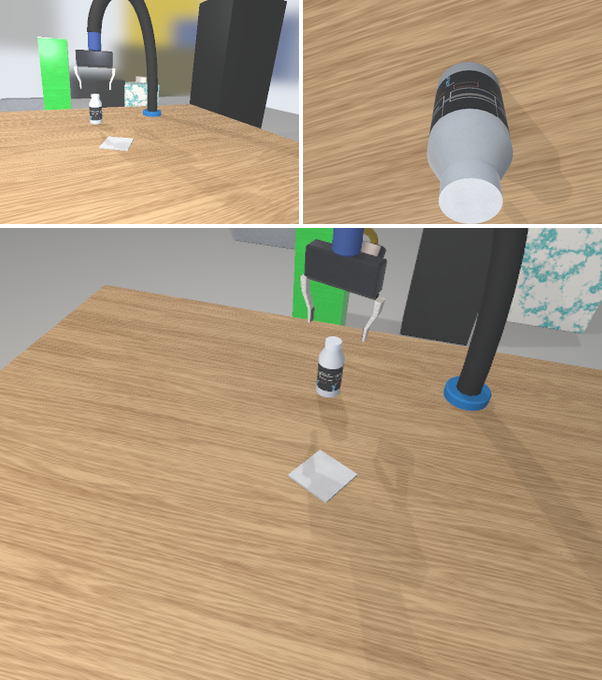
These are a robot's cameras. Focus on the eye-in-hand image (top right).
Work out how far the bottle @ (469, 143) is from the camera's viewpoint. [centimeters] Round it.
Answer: around 16 cm
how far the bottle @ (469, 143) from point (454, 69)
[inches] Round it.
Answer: around 3 in
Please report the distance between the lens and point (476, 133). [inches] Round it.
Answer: around 7 in
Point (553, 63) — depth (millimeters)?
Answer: around 235 mm
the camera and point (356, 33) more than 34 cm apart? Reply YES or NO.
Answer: NO
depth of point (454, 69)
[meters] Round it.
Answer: around 0.23 m
